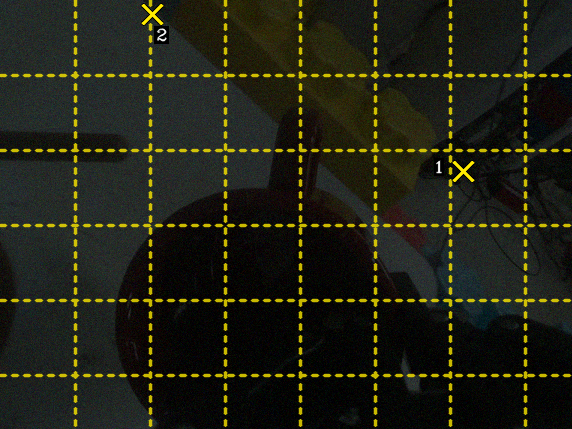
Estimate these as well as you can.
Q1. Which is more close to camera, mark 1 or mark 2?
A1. mark 2

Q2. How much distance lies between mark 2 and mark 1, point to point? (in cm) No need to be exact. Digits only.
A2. 155

